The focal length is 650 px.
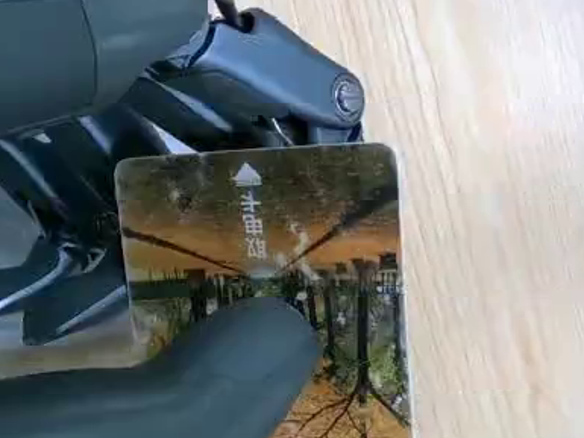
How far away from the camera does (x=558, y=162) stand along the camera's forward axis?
12.16 inches

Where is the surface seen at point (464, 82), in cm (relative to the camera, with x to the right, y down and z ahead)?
(7.7, -6.1, 29.1)

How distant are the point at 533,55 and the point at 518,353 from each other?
0.473ft

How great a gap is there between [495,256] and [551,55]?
0.113m

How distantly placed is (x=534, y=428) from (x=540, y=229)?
88 millimetres

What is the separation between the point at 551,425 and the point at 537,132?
134 mm

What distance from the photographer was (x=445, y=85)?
0.936ft

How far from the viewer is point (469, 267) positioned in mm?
271

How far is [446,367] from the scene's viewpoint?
254mm

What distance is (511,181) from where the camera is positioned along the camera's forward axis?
29.2 centimetres

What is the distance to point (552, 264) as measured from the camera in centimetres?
29.3

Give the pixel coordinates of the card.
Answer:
[351,355]

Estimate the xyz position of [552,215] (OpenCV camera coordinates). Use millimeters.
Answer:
(121, -1, 300)

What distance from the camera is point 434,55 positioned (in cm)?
28.6

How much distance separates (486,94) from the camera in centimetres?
29.5
